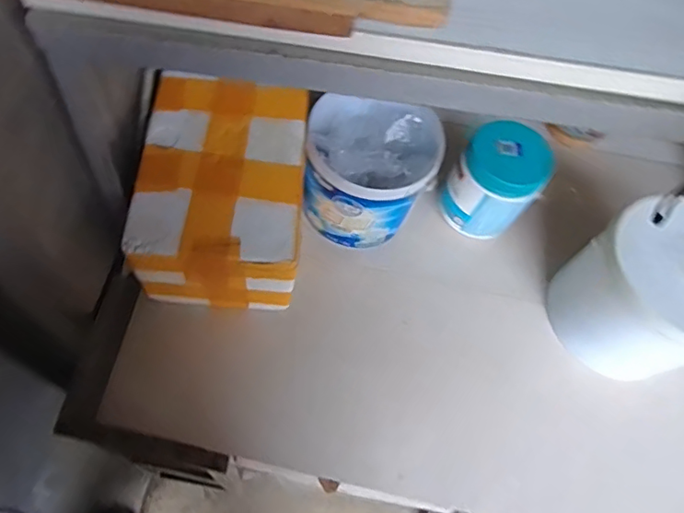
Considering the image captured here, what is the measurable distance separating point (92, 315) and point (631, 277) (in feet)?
1.885

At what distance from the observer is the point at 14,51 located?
340 mm

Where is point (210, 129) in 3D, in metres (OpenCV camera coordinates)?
(-0.147, -0.142, 0.575)

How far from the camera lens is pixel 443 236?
2.387 feet

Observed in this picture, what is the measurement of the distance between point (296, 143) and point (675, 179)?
1.985 ft

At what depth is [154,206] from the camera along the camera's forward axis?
20.85 inches

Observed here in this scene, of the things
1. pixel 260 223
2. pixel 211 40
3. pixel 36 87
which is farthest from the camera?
pixel 260 223

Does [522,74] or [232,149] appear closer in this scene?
[522,74]

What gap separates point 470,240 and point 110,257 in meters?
0.447

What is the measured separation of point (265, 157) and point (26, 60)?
0.267m

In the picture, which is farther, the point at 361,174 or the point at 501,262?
the point at 501,262

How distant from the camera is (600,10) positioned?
1.235 ft

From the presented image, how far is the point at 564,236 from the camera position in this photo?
37.44 inches

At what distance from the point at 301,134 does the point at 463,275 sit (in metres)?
0.278

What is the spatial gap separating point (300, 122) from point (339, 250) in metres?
0.184

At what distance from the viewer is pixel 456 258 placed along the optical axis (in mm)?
720

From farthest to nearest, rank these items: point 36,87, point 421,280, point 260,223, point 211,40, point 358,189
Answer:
1. point 421,280
2. point 358,189
3. point 260,223
4. point 36,87
5. point 211,40

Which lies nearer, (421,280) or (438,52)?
(438,52)

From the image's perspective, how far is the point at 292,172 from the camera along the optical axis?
1.885 ft

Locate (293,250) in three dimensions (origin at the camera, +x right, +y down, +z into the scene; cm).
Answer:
(-5.1, -0.9, 54.1)

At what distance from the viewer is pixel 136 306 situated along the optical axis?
63.0 cm

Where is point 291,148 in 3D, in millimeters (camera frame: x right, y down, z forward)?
(-57, -120, 582)

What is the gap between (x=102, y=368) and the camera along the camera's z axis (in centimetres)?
59.8
